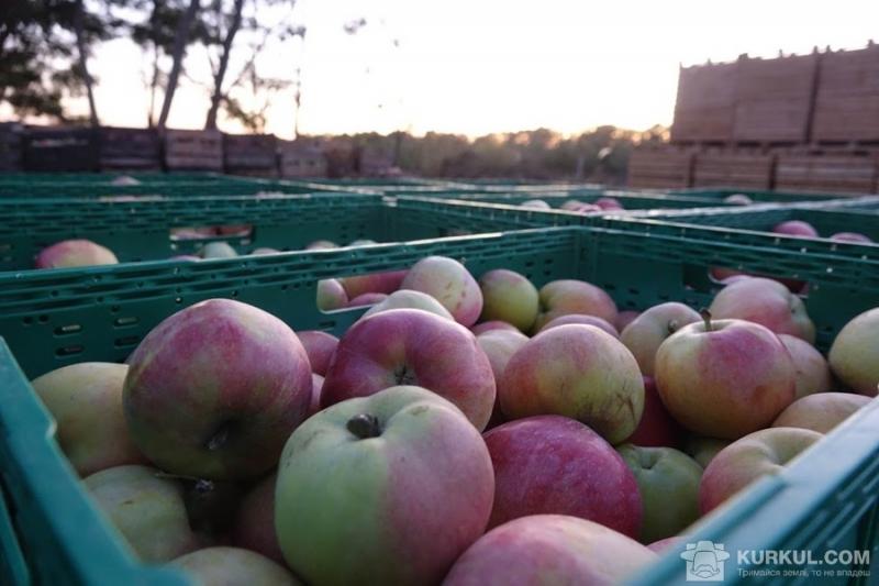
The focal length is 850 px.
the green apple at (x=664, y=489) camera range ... 50.1cm
